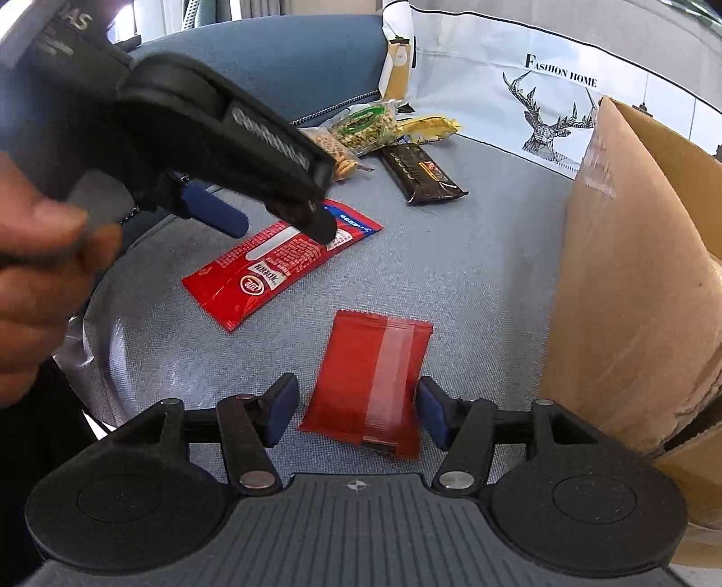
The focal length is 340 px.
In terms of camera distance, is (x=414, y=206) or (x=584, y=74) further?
(x=584, y=74)

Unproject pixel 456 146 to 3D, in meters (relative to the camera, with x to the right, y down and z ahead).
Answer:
(0.125, -0.198, 0.381)

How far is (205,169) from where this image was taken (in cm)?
10.5

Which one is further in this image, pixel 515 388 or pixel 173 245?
pixel 173 245

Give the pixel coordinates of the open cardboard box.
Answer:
(632, 271)

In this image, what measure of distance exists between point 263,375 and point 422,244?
0.491 ft

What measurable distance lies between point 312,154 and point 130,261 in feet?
0.634

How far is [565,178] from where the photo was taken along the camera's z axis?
0.347m

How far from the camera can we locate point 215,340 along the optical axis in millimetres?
183

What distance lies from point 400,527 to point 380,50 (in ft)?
1.835

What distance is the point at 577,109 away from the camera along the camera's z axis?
0.385m

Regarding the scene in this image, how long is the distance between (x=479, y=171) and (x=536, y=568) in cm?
37.1

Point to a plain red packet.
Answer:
[370,375]

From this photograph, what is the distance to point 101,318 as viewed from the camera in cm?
18.7

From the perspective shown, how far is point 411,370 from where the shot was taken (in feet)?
0.467

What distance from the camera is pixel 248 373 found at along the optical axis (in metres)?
0.170

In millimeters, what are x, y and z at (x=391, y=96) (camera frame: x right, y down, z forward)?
(53, -329, 462)

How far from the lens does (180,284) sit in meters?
0.210
